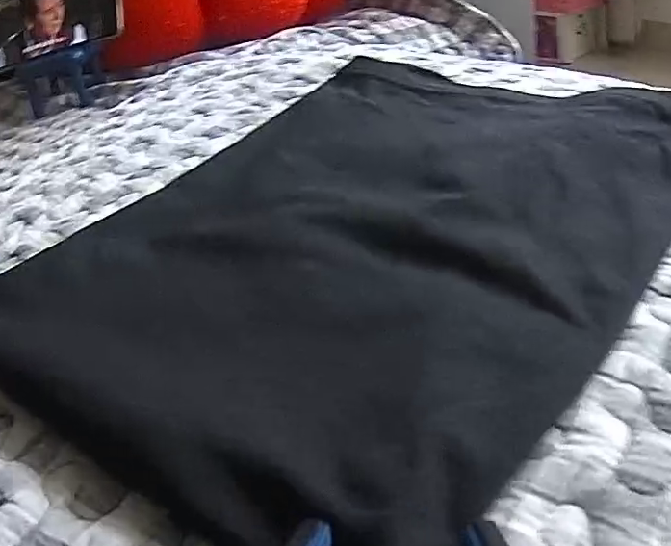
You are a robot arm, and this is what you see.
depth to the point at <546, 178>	292 millimeters
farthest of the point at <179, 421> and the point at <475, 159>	The point at <475, 159>
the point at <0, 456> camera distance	220 millimeters
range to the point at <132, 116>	521 millimeters
